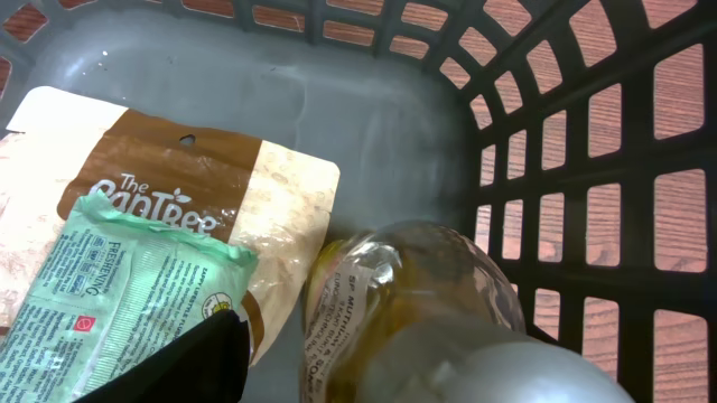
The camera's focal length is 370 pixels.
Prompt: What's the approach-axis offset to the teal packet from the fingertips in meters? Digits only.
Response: 0.042

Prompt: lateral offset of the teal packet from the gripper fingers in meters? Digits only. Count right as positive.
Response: -0.085

